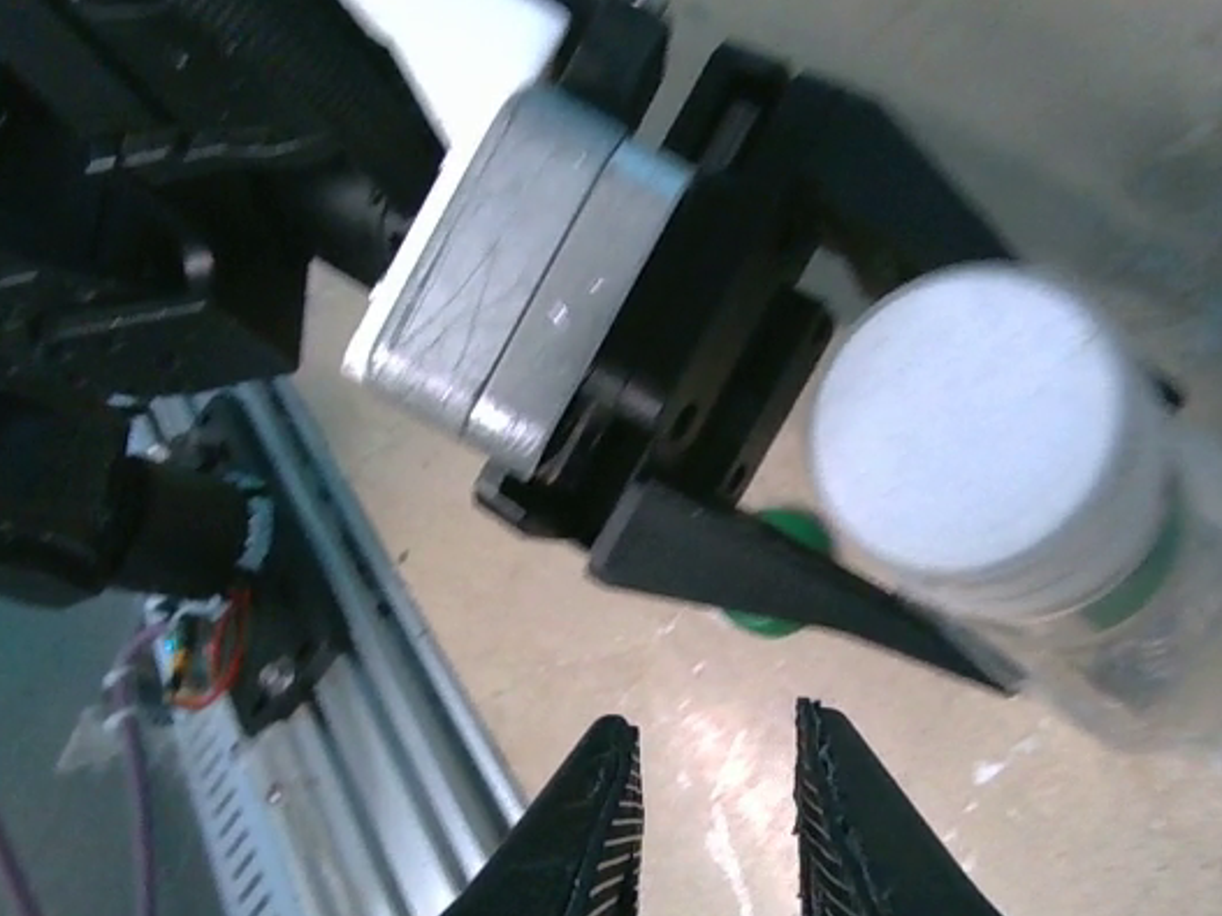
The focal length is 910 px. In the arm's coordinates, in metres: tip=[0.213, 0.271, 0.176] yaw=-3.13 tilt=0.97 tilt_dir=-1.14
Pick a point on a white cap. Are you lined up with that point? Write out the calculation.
White cap: pixel (970, 444)
Spot straight below the gripper: (1061, 784)
Gap right in the picture ~ 0.027 m (measured in the arm's xy plane; from this camera angle, the point appears left of the landing spot)
Gap up in the picture ~ 0.034 m
Picture right, in the arm's axes = (cos(yaw), sin(yaw)) = (cos(-3.13), sin(-3.13)) = (-1.000, -0.012)
Picture up, in the arm's axes = (-sin(yaw), cos(yaw)) = (0.012, -1.000)
Move = gap right * picture right + gap up * picture up = 0.027 * (-1.000, -0.012) + 0.034 * (0.012, -1.000) = (-0.027, -0.034) m
Goal = tip + move = (0.213, 0.271) + (-0.027, -0.034) = (0.186, 0.237) m
Distance to move = sqrt((-0.027)**2 + (-0.034)**2) = 0.043 m
Lined up (within 0.02 m)? 0.043 >= 0.02, so no
